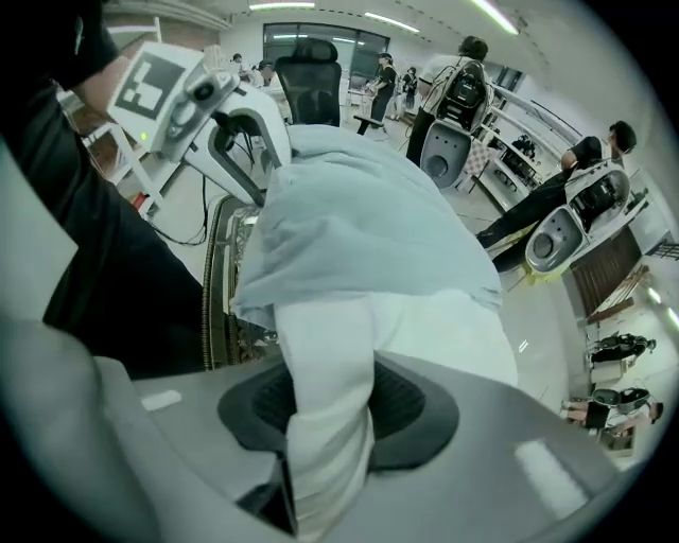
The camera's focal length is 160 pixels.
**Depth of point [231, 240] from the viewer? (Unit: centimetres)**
33.3 centimetres

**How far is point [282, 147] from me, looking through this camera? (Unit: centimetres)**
12.8 centimetres

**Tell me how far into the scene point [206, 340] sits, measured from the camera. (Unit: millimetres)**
228 millimetres

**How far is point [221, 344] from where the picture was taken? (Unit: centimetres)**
24.5 centimetres

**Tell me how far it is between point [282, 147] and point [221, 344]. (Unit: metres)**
0.326 metres

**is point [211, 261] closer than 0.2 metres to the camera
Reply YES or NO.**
NO

